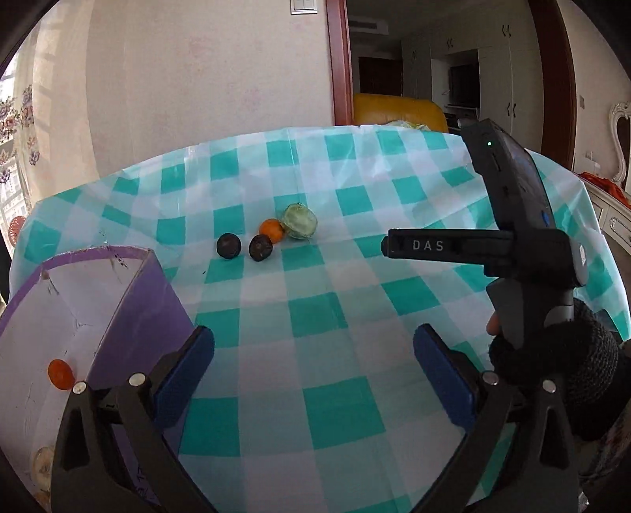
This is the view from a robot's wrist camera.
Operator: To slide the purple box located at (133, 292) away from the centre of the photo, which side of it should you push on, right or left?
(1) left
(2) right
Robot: 2
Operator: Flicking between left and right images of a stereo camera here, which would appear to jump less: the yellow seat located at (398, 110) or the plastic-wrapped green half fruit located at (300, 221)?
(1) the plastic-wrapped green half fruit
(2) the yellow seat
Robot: 2
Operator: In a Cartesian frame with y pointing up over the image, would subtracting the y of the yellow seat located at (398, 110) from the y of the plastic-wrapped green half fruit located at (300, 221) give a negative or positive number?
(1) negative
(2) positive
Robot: 1
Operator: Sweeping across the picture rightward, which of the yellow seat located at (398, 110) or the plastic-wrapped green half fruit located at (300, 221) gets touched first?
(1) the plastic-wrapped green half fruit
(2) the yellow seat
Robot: 1
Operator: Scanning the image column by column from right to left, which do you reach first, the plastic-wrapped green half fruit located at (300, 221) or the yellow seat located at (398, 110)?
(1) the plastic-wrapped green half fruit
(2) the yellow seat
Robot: 2
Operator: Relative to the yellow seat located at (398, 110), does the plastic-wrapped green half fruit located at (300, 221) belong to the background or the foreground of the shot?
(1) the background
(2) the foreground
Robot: 2
